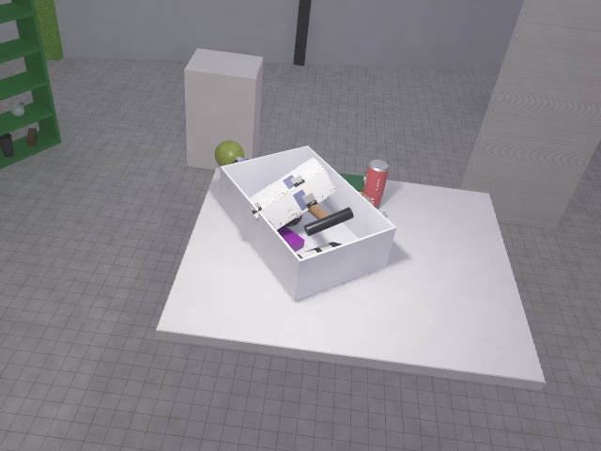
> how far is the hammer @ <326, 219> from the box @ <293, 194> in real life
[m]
0.1
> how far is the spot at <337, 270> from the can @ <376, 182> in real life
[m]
0.3
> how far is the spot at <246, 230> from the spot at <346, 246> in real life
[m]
0.3
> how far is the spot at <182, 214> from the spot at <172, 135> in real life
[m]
0.7
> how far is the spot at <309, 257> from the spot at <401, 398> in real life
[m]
1.0
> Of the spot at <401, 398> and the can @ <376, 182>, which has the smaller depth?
can @ <376, 182>
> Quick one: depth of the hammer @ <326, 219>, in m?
1.2
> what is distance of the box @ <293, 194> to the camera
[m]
1.3
